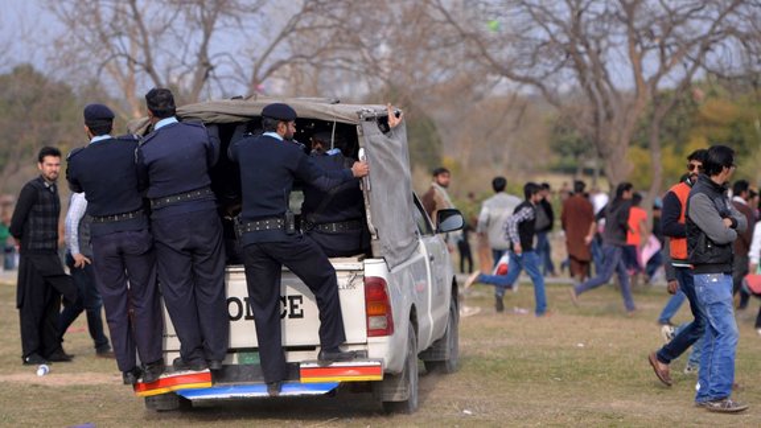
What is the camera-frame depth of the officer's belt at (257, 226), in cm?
1801.6
